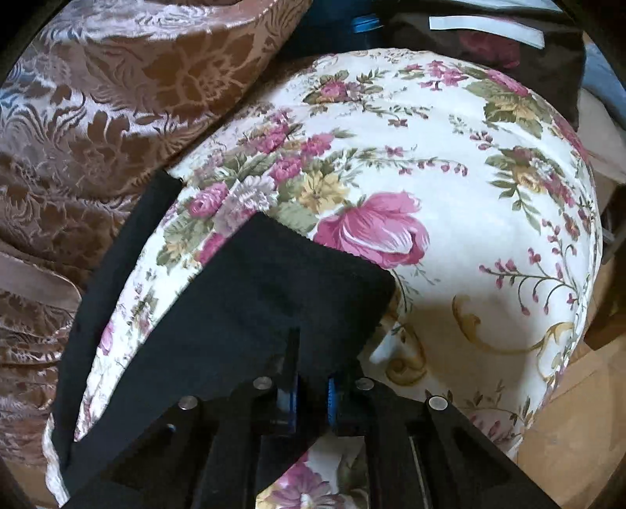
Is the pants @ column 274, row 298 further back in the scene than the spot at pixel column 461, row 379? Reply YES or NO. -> YES
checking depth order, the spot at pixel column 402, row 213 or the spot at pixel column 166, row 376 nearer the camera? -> the spot at pixel column 402, row 213
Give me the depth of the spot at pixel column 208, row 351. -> about 14.8 centimetres
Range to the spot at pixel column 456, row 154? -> about 12.4 centimetres
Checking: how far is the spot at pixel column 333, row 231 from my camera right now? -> about 14.5 centimetres
